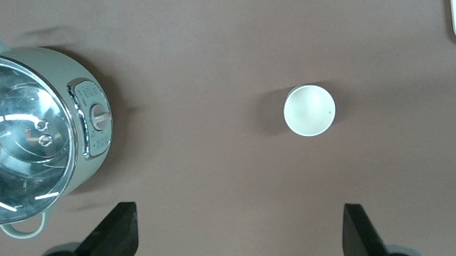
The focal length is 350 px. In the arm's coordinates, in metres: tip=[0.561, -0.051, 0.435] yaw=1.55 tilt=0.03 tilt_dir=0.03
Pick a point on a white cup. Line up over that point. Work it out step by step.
White cup: pixel (310, 106)
Spot straight below the gripper: (255, 96)
Error right in the picture: about 0.092 m
Error up in the picture: about -0.018 m
Picture right, in the arm's axes = (cos(yaw), sin(yaw)) = (cos(1.55), sin(1.55)) = (0.021, 1.000)
Picture up, in the arm's axes = (-sin(yaw), cos(yaw)) = (-1.000, 0.021)
Move = error right * picture right + error up * picture up = 0.092 * (0.021, 1.000) + (-0.018) * (-1.000, 0.021) = (0.020, 0.092) m
Goal = tip + move = (0.561, -0.051) + (0.020, 0.092) = (0.581, 0.041) m
Distance to move = sqrt(0.020^2 + 0.092^2) = 0.094 m
Lined up before moving (within 0.02 m)? 0.094 >= 0.02, so no
